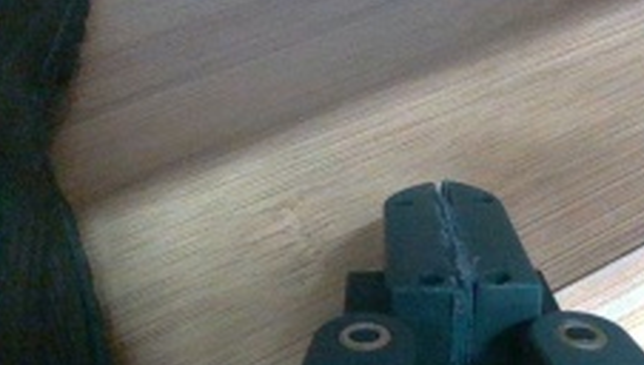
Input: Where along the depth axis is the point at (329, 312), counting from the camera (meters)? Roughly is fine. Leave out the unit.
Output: 0.11
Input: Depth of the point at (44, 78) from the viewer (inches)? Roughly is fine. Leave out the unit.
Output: 6
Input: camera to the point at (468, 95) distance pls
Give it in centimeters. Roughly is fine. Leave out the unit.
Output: 14
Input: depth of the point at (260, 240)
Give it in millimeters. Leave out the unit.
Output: 123
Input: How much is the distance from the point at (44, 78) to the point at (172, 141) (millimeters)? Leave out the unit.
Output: 30
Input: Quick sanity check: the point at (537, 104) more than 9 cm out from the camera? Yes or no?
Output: Yes
